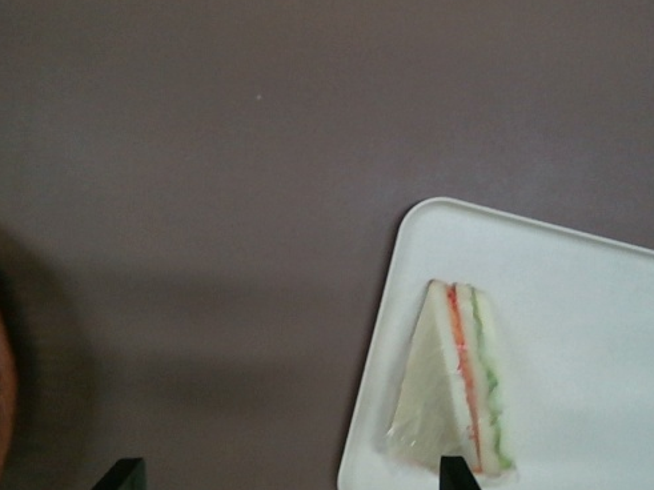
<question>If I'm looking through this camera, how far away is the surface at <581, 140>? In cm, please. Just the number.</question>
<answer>40.4</answer>
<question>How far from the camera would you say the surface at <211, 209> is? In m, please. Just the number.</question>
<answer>0.411</answer>
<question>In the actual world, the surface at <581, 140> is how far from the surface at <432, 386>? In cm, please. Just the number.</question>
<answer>23.1</answer>
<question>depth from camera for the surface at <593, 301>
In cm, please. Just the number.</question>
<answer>40.7</answer>
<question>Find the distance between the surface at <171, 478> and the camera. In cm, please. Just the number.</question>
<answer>41.8</answer>
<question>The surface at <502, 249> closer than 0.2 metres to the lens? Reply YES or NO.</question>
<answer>NO</answer>
